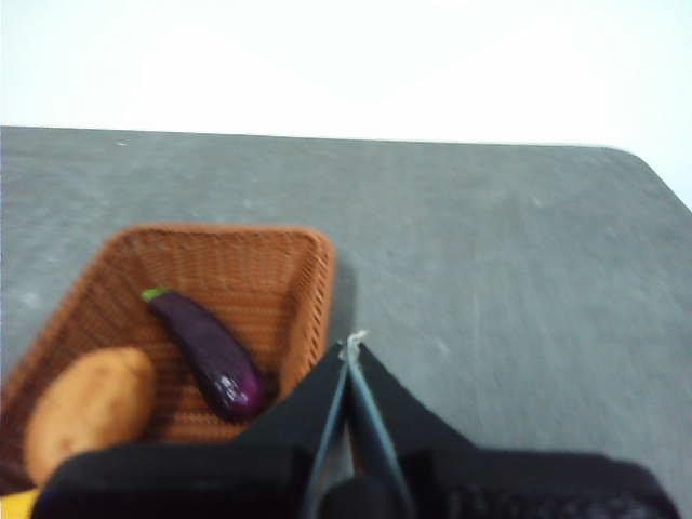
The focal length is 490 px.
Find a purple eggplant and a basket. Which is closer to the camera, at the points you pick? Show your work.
Purple eggplant: pixel (205, 351), depth ≈ 34.1 cm
Basket: pixel (215, 231), depth ≈ 42.9 cm
Comparison: 34.1 < 42.9
Answer: purple eggplant
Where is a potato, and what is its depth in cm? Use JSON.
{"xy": [93, 409], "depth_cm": 28.2}
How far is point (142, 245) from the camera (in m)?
0.428
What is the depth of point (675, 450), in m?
0.346
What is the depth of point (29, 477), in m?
0.289
